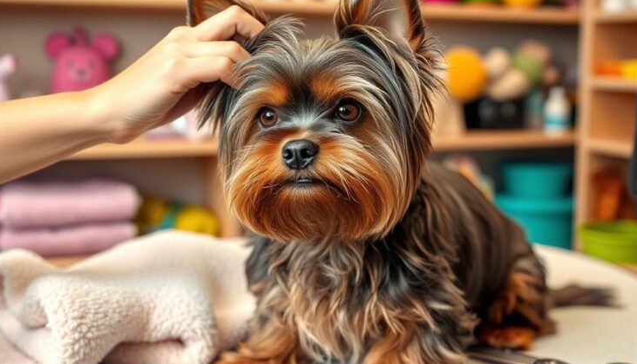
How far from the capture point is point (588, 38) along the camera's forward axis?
3.36 metres

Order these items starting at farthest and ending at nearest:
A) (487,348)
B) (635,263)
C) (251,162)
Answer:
(635,263)
(487,348)
(251,162)

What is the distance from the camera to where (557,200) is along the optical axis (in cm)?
352

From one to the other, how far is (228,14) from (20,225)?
182cm

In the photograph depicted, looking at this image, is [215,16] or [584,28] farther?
[584,28]

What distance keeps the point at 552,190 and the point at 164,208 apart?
1.79m

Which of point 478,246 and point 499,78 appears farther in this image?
point 499,78

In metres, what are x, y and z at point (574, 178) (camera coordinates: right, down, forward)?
(1.27, -0.02, 3.76)

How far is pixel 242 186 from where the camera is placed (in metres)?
1.10

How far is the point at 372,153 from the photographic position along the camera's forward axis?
1.10 metres

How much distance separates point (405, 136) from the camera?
1.14 m

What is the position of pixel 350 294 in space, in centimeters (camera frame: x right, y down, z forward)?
(5, 18, 119)

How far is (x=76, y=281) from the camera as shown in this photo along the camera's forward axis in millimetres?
1196

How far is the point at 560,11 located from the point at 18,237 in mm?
2479

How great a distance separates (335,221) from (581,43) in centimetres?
269

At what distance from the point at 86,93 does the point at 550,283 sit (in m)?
1.12

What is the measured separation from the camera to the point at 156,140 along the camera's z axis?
2.88 metres

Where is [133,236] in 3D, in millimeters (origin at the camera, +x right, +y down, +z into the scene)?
(-682, 201, 2807)

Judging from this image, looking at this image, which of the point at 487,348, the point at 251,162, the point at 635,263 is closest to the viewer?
the point at 251,162

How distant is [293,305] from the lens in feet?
3.99

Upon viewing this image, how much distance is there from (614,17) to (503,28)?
0.68 metres

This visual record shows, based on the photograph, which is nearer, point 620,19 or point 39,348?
point 39,348

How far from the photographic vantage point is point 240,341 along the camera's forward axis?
1335 mm
